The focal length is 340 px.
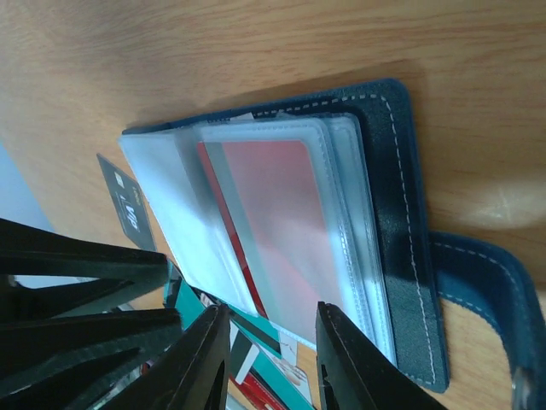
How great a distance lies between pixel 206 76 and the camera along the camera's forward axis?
11.7 centimetres

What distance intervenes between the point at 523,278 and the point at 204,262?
13.2cm

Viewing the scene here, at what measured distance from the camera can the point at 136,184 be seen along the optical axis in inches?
8.47

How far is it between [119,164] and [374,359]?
0.672ft

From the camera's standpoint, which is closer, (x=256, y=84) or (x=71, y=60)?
(x=256, y=84)

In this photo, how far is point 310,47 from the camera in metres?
0.085

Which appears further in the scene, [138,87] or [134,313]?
[138,87]

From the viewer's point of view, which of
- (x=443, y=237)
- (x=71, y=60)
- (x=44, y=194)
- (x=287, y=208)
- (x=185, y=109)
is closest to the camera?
(x=443, y=237)

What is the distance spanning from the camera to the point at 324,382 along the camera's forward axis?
8.6cm

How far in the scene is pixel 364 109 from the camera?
0.079 metres

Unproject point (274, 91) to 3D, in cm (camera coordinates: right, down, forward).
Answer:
(0.1, -3.3, 10.0)

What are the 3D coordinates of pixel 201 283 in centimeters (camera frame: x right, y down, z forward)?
(-3.8, 4.5, 18.6)

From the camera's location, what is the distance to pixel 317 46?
0.083m

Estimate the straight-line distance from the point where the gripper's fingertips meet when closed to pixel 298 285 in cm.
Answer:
2.8

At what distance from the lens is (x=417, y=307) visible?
0.320 ft

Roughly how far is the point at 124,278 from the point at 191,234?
39 mm

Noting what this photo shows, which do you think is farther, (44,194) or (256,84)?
(44,194)

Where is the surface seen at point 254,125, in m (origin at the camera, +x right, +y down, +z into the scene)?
(-0.005, -0.022, 0.097)

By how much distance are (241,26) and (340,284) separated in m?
0.083

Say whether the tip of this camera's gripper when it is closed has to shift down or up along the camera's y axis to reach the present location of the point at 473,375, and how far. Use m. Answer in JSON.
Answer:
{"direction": "down", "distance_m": 0.019}

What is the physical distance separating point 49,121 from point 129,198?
0.385 feet

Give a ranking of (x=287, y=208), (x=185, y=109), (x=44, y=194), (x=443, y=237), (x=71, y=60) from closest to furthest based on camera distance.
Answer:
(x=443, y=237) < (x=287, y=208) < (x=185, y=109) < (x=71, y=60) < (x=44, y=194)

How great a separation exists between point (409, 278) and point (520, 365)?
3.4 centimetres

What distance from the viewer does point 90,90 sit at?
19.2 cm

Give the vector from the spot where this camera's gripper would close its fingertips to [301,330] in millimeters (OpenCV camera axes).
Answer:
(12, 18, 41)

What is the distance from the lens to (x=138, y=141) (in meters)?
0.149

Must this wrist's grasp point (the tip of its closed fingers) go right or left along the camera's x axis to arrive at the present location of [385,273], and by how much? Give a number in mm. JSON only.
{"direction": "right", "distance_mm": 33}
